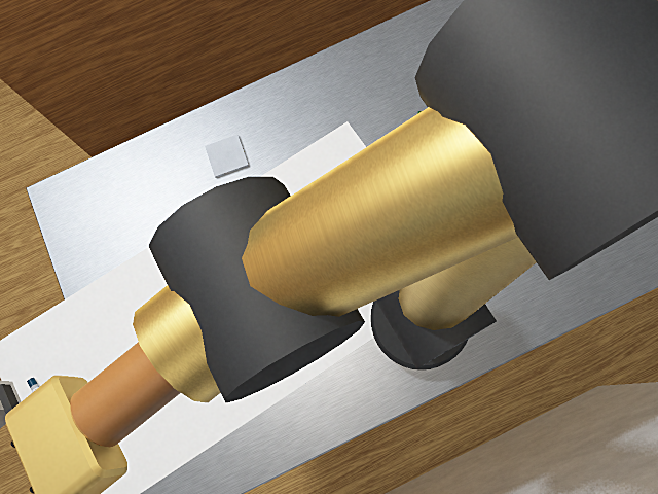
Distance from the tile at 226,155 to pixel 366,314?
a) 12.5 inches b) 6.3 inches c) 49.1 inches d) 24.8 inches
=> a
Let me know the depth of pixel 309,127.
a) 94.5 inches b) 156.4 inches c) 57.1 inches d) 34.5 inches
=> d
For this image, determine the depth of the tile at 226,155.
a) 66.1 inches b) 34.2 inches
=> b
distance from camera to pixel 366,314?
a) 65.1 inches b) 31.3 inches
=> b
What depth would a depth sensor at the camera report for pixel 24,490?
a) 31.9 inches b) 66.5 inches
=> b
In this picture, how far from the camera is pixel 355,312?
a) 7.7 inches b) 14.0 inches
=> b
Depth estimate for pixel 502,258, please.
a) 8.8 inches b) 13.4 inches
=> b
Which is farther out, pixel 186,55 or pixel 7,390?
a) pixel 186,55 b) pixel 7,390
=> a
